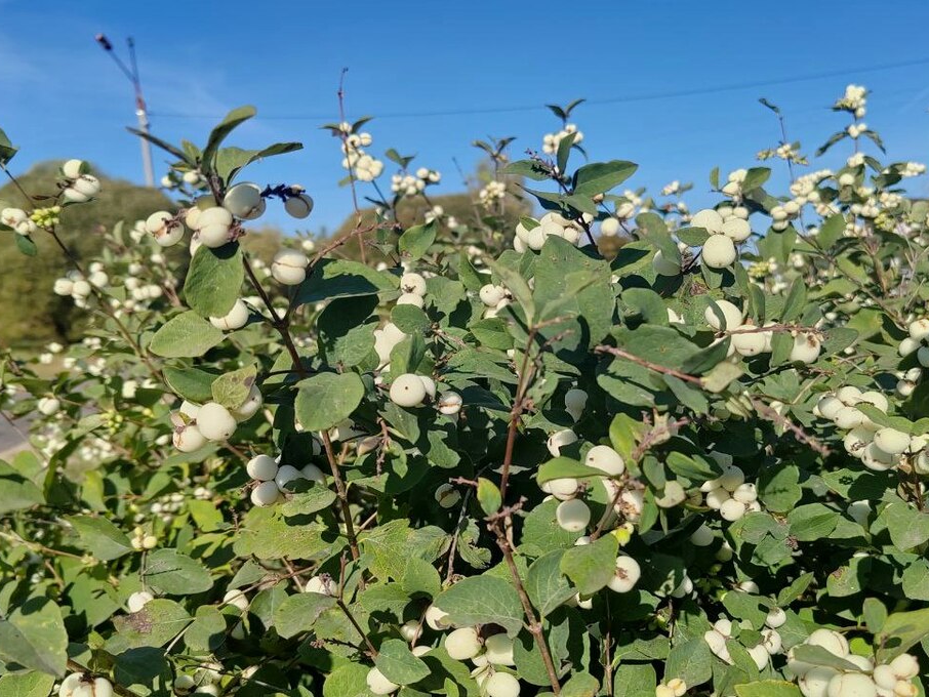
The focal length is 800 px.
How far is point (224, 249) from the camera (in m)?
0.270
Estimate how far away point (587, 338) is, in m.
0.284
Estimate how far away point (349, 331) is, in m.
0.315
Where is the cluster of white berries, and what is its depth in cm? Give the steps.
Pixel: (757, 334)
Edge pixels: (705, 316), (819, 356)
Size in pixels = √((819 − 705)² + (356 − 316)²) = 121 px
True size ≈ 4.7 cm
Depth = focal length × true size ÷ size in pixels = 800 × 4.7 ÷ 121 = 31.1 cm
